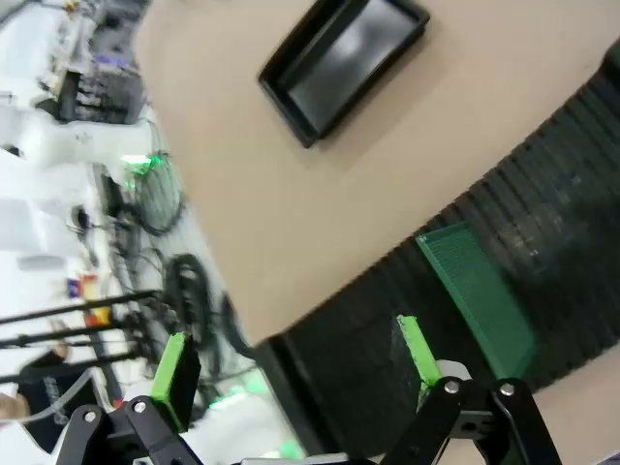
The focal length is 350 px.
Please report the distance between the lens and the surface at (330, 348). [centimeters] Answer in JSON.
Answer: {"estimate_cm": 35.6}
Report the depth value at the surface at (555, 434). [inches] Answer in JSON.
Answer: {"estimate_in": 8.9}
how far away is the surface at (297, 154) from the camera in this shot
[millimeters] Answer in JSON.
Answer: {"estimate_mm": 407}
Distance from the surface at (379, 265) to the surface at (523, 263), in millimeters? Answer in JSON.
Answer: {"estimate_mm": 131}
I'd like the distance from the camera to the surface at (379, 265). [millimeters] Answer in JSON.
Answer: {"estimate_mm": 320}
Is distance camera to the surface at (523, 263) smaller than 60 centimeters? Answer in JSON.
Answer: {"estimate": true}
